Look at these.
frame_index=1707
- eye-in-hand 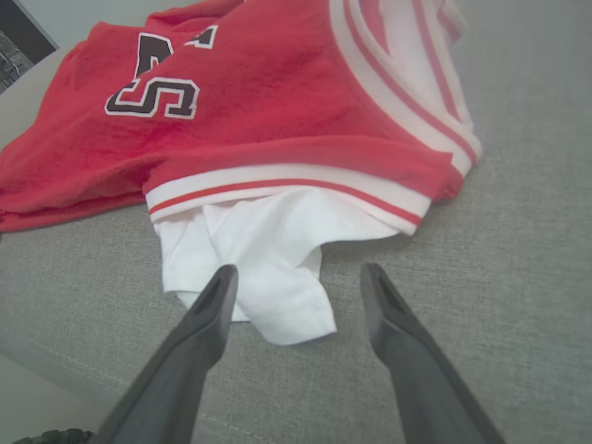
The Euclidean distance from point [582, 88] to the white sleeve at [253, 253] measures 177 millimeters.
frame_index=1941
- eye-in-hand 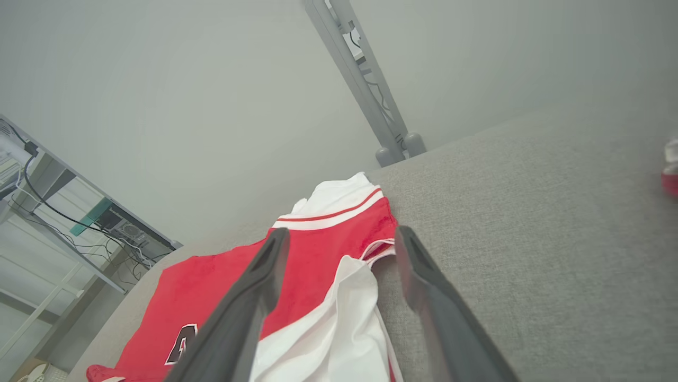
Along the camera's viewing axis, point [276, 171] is 750 millimeters out.
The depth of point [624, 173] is 166 millimeters.
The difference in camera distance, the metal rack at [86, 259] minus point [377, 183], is 927 millimeters.
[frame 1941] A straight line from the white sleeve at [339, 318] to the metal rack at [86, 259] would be 1671 millimeters long.
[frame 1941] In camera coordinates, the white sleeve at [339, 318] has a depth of 168 millimeters.
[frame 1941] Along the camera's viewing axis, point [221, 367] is 58 millimeters out.
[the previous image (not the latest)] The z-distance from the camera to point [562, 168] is 129 millimeters.
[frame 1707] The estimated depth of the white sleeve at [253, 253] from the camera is 129 millimeters.
